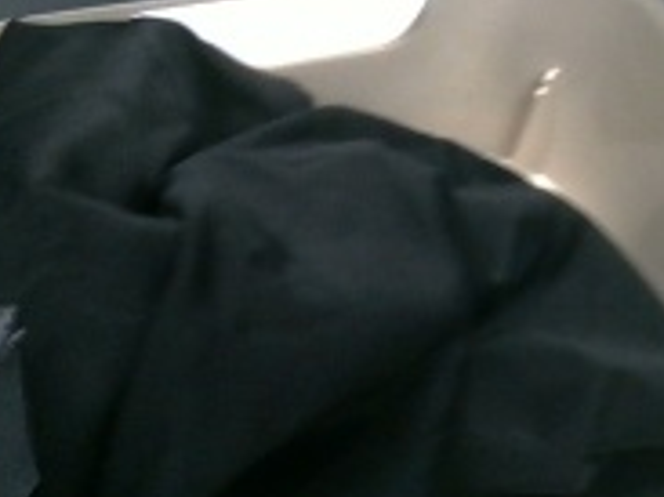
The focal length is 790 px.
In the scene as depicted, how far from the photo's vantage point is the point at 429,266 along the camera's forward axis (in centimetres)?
15.4

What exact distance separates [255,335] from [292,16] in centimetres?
10.4

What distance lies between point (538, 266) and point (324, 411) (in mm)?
63

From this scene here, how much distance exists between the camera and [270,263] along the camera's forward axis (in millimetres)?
145

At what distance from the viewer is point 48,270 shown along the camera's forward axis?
0.144 m

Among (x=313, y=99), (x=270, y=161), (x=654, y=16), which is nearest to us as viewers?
(x=270, y=161)

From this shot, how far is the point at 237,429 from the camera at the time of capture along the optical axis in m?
0.135

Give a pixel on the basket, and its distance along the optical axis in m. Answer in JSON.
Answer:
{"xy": [629, 19], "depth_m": 0.208}

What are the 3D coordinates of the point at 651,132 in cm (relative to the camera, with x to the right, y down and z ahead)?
(8.4, -3.0, 21.1)

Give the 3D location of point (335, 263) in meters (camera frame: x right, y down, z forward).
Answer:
(0.001, 0.003, 0.148)

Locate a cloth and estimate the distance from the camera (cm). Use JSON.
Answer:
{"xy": [393, 491], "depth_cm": 14.6}

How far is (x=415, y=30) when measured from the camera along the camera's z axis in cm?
21.9

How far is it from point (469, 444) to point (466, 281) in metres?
0.032

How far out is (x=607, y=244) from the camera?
18.6 cm

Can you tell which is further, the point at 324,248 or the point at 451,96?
the point at 451,96

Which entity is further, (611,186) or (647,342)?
(611,186)

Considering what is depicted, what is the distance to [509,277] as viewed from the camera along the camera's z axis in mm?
165

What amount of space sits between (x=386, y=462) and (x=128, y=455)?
48 mm

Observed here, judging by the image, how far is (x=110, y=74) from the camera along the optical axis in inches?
6.68
